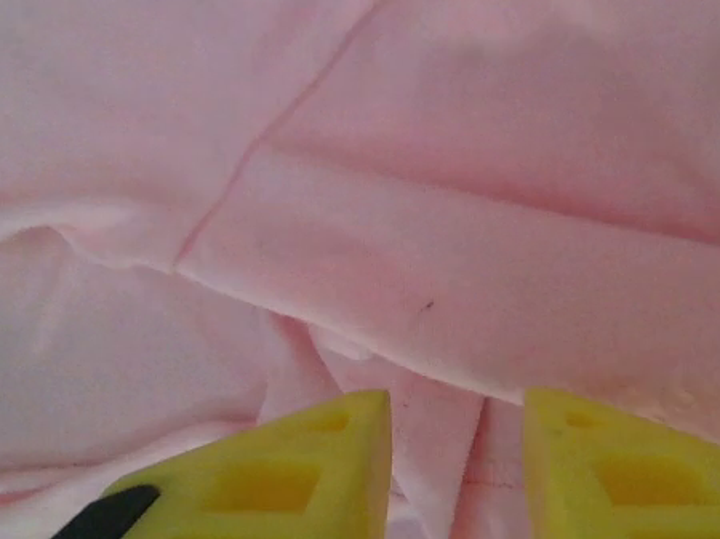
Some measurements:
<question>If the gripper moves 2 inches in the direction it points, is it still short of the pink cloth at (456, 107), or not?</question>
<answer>yes</answer>
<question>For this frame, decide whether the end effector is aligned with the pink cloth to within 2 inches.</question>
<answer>yes</answer>
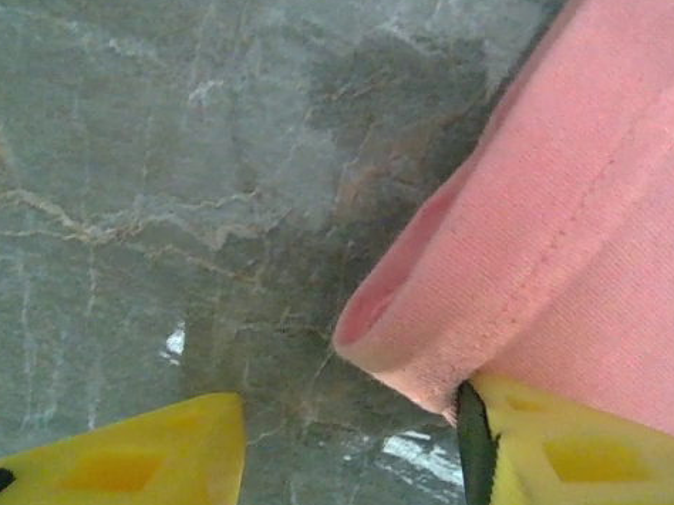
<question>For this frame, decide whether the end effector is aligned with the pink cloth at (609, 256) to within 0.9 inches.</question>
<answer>no</answer>
